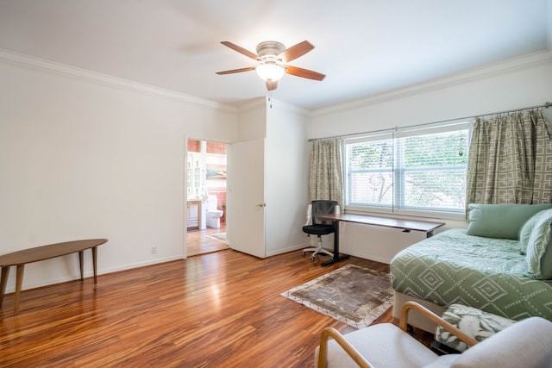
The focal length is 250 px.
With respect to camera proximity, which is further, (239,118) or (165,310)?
(239,118)

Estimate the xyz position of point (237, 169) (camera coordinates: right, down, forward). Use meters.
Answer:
(-0.71, -0.27, 4.65)

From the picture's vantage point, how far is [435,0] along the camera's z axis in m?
1.99

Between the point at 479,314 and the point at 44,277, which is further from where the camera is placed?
the point at 44,277

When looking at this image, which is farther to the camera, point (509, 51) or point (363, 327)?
point (509, 51)

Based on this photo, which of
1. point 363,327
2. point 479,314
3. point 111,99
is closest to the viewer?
point 479,314

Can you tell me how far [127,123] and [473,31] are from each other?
4252 mm

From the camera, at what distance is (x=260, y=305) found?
8.51 ft

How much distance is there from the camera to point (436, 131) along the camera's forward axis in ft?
11.6

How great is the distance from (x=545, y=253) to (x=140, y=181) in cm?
431

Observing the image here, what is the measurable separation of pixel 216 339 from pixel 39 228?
262 centimetres

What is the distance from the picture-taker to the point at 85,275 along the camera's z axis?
3275 millimetres

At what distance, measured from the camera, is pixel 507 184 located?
2906 millimetres

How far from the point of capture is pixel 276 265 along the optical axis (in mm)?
3836

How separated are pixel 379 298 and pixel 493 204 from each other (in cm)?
174

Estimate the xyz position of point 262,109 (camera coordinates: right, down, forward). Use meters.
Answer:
(-0.23, -1.29, 4.34)

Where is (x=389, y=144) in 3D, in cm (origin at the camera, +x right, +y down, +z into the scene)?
(184, -64, 405)

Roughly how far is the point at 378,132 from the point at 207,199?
4851 millimetres

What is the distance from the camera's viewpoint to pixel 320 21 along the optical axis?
7.36 ft

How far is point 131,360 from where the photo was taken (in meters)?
1.79

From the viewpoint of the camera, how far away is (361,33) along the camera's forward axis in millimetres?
2414

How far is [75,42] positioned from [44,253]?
2.25 meters

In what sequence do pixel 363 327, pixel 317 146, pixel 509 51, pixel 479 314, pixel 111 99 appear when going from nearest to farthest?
1. pixel 479 314
2. pixel 363 327
3. pixel 509 51
4. pixel 111 99
5. pixel 317 146
